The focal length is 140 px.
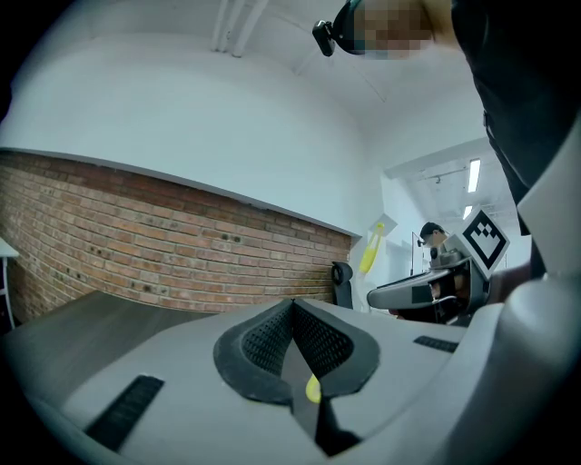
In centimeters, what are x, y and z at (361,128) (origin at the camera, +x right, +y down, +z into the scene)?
(100.6, -144.3, 154.7)

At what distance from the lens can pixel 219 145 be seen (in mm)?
624

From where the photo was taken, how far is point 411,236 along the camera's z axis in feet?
6.898

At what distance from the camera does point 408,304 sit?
11.5 cm

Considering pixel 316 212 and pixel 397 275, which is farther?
pixel 397 275

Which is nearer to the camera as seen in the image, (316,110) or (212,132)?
(212,132)

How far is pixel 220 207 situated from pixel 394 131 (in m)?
1.914

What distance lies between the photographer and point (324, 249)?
3.708 feet

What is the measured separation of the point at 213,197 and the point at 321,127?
114.2 cm

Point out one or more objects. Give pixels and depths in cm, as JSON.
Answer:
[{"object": "brush", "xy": [372, 248], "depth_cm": 18.3}]

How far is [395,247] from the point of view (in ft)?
5.148

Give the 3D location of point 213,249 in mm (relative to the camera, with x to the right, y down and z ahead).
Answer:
(-426, 107, 696)

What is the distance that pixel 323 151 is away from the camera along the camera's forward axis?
106.0 centimetres

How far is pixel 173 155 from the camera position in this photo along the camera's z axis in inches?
19.62

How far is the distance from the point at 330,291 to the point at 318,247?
0.422 m

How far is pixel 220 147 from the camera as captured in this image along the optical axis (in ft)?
2.056

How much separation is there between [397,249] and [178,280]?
230.4 cm

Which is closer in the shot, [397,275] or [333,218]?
[333,218]
